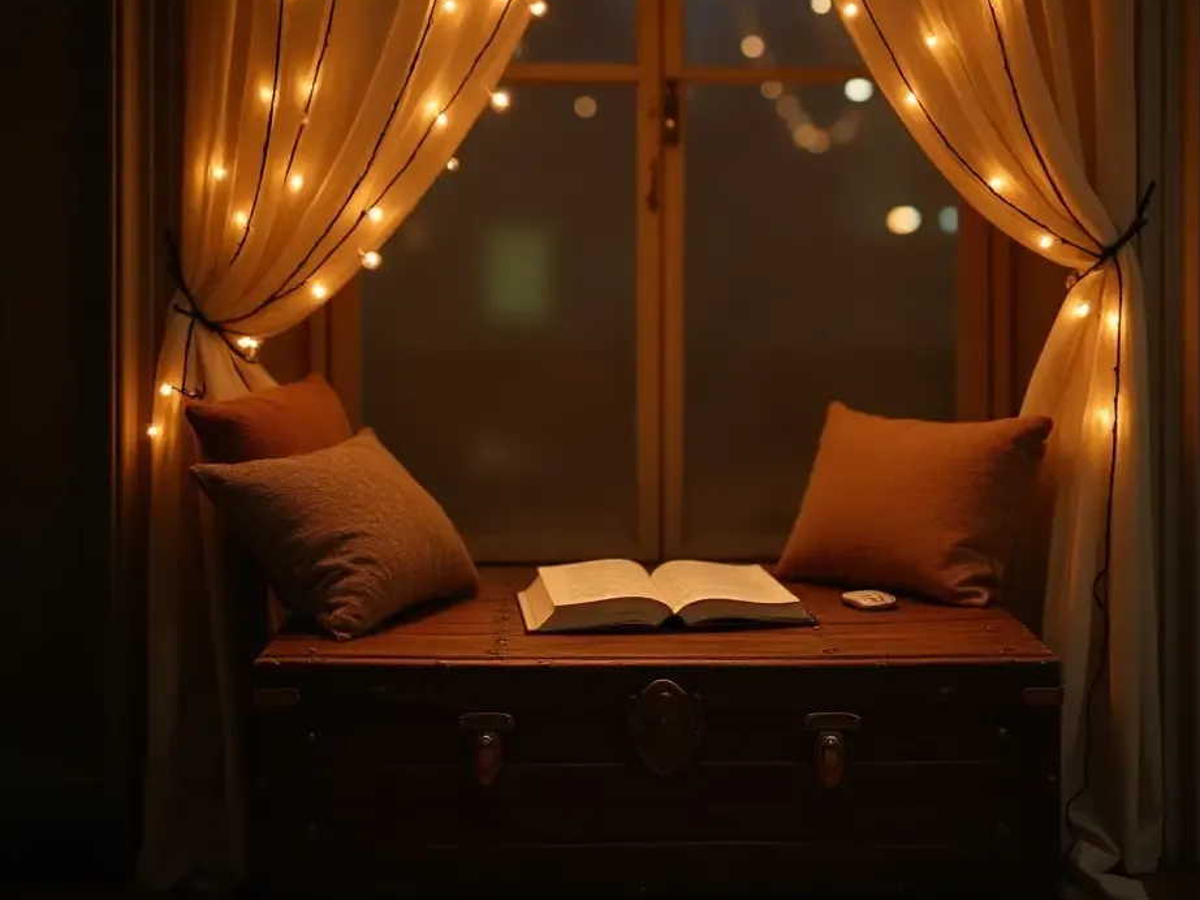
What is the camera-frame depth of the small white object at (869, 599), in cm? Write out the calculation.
Opposite edges: (840, 597), (896, 601)
Real size across the line of sight: about 9.8 cm
Apparent size = sqrt((896 - 840)^2 + (601 - 597)^2) = 56 px
Focal length: about 1560 px
Distance = focal length * real size / apparent size = 1560 * 9.8 / 56 = 273.0 cm
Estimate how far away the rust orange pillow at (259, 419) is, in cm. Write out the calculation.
Opposite edges: (197, 440), (342, 407)
Real size across the line of sight: about 25.3 cm
Apparent size = sqrt((342 - 197)^2 + (440 - 407)^2) = 149 px
Distance = focal length * real size / apparent size = 1560 * 25.3 / 149 = 264.9 cm
